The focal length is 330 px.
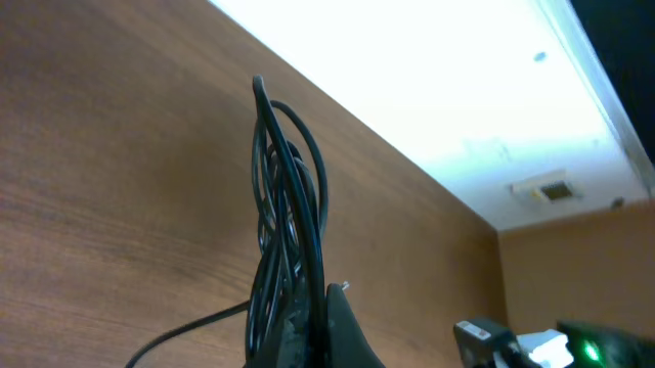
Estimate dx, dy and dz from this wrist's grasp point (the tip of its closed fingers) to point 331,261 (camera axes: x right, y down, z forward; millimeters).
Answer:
(5, 92, 451)

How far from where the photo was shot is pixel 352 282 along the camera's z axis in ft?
1.849

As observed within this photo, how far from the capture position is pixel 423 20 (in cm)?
52.3

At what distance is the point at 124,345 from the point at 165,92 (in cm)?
30.6

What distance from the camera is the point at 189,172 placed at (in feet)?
1.412

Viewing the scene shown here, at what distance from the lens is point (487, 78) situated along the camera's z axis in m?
0.591

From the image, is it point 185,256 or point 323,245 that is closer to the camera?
point 185,256

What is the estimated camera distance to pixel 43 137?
33.7cm

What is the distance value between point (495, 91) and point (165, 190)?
578 millimetres

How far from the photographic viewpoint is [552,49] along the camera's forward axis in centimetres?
52.8

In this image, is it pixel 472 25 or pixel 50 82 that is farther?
pixel 472 25

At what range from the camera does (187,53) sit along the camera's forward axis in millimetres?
484

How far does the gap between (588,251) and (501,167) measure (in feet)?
1.144

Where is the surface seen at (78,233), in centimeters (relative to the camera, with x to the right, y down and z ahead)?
(-25.2, 5.0, 33.1)

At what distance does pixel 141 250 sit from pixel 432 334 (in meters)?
0.563

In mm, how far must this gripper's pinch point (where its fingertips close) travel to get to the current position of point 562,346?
255

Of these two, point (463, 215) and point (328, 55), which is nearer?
point (328, 55)

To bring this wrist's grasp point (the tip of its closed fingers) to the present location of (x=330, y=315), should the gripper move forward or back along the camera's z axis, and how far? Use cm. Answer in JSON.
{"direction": "back", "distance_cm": 2.2}

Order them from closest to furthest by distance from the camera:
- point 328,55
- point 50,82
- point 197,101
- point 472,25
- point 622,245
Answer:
point 50,82
point 197,101
point 472,25
point 328,55
point 622,245

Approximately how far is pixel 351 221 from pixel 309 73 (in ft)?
0.968

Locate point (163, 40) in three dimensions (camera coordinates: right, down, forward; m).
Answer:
(-0.232, -0.203, 0.464)

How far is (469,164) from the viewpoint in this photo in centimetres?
79.8

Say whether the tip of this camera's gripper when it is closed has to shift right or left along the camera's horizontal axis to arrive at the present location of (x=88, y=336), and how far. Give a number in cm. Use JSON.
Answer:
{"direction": "left", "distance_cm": 22.7}

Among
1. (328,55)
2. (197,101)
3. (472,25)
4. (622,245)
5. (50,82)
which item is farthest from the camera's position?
(622,245)

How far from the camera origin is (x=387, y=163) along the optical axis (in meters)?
0.747

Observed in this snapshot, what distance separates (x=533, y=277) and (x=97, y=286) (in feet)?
3.328

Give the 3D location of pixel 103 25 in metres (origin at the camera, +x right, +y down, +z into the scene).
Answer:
(-0.283, -0.201, 0.414)
